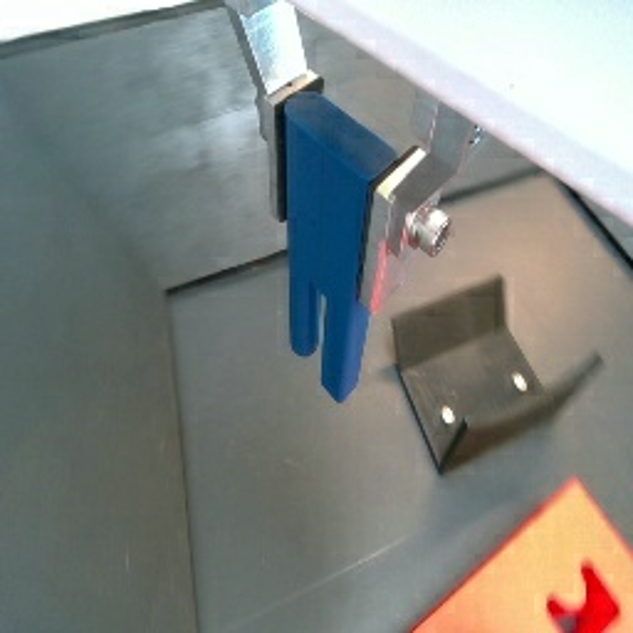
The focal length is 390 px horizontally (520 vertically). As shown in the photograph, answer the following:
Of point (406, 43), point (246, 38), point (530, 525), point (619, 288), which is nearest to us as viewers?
point (406, 43)

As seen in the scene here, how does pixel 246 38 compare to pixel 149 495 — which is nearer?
pixel 246 38

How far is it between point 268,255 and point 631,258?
40.8 cm

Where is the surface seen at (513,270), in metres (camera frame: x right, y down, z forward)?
(0.226, -0.040, 0.428)

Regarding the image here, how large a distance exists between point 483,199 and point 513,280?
0.330ft

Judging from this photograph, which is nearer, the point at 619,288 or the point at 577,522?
the point at 577,522

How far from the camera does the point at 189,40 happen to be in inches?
15.14

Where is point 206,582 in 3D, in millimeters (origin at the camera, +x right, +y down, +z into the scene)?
(-78, 151, 294)

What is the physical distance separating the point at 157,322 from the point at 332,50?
28.5cm

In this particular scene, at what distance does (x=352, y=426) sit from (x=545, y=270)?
26.2 centimetres

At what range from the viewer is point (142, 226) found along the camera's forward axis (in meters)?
0.40

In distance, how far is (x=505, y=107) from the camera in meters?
0.07

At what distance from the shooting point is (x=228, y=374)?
0.38 m

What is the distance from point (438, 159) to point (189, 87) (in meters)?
0.36

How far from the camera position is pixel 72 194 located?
0.37 metres

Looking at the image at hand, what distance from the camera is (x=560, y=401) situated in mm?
318

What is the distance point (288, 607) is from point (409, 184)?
0.26m

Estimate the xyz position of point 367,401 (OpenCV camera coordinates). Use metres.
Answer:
(0.054, 0.057, 0.359)

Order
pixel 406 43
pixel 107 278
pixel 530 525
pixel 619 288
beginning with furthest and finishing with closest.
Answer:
pixel 619 288
pixel 107 278
pixel 530 525
pixel 406 43

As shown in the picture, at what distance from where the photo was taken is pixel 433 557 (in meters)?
0.30

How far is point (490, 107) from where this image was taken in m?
0.07

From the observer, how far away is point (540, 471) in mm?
328

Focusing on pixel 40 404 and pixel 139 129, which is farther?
pixel 139 129
